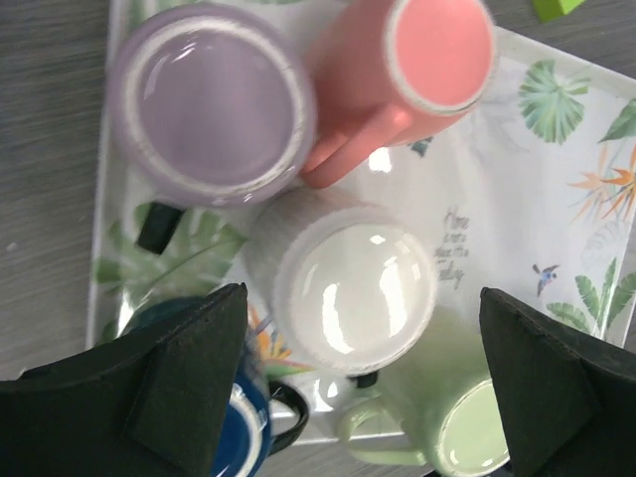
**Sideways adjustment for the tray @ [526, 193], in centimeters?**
right: 13.0 cm

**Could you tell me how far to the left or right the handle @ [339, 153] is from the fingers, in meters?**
left: 0.012 m

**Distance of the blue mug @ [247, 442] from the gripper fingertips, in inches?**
4.5 in

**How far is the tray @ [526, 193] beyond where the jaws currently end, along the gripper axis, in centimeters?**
17.1 cm

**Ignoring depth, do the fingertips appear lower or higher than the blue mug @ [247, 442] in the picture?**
higher

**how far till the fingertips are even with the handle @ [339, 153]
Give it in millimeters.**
88 mm

